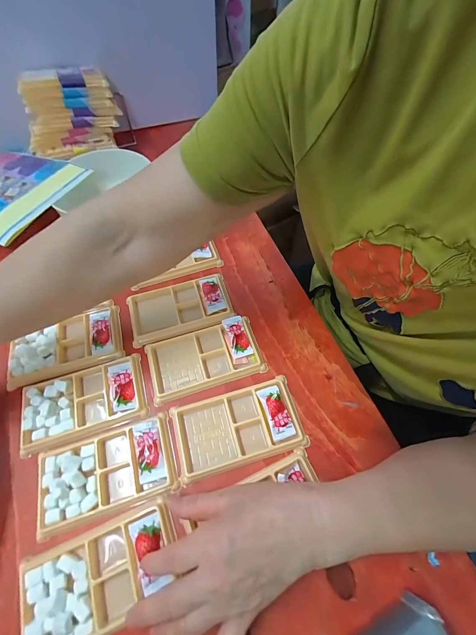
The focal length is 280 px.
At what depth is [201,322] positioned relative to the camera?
14.51 inches

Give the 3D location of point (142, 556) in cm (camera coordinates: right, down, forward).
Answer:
(-8.6, 21.3, 24.8)

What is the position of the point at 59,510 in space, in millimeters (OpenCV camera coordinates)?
(-172, 186, 269)

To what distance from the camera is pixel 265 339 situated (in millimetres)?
368

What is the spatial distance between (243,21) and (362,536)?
2102 mm

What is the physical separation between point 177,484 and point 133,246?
23.9 centimetres

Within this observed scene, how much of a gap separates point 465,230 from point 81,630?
1.342 feet

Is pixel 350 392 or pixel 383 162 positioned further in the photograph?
pixel 350 392

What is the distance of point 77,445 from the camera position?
0.296 metres

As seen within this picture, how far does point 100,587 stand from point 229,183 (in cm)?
35.4

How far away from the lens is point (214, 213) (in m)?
0.229

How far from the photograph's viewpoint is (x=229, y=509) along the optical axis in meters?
0.231

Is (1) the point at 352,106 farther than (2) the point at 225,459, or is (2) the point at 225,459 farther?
(2) the point at 225,459

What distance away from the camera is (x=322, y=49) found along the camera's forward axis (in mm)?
149

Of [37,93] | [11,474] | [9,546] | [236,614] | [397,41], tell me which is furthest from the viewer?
[37,93]

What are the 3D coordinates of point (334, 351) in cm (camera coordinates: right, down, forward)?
(12.4, 4.3, 35.5)

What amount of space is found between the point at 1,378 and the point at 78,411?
117 mm

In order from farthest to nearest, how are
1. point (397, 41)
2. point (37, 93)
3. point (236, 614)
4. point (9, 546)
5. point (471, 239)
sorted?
point (37, 93) > point (9, 546) > point (236, 614) > point (471, 239) > point (397, 41)

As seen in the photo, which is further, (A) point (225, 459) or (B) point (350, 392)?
(B) point (350, 392)

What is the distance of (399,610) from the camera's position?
0.226 m

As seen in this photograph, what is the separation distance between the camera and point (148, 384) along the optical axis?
339mm

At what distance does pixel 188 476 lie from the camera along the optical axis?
28.3 cm

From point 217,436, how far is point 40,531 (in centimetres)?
18.2
